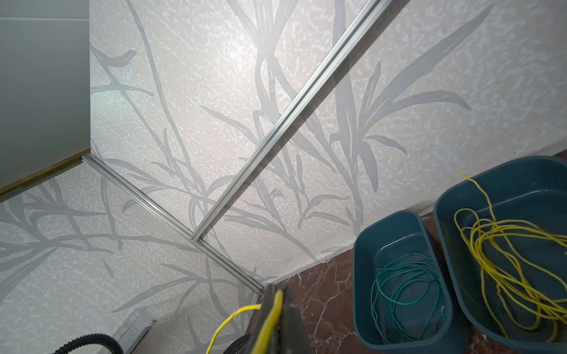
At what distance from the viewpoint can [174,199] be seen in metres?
0.84

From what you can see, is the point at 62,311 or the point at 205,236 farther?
the point at 205,236

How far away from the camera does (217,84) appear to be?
1.700 feet

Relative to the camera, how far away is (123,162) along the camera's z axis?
2.674 ft

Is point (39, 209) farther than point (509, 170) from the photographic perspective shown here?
Yes

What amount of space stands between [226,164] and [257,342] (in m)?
0.61

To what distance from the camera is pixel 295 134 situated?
1.715ft

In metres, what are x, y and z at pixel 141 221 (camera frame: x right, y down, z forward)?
(-0.576, 0.173, 0.853)

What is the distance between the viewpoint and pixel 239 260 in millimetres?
926

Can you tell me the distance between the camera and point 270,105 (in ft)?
1.65

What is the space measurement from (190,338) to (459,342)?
82.4cm

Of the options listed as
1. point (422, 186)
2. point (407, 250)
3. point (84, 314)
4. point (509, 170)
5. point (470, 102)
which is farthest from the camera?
point (84, 314)

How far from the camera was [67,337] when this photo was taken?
58.5 centimetres

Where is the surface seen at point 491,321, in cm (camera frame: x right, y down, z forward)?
(27.9, 17.4, 25.8)

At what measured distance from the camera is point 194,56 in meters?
0.50

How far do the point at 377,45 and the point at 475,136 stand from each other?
25.8 centimetres

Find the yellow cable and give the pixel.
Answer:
[239,311]

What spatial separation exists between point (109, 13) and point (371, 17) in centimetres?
62.7
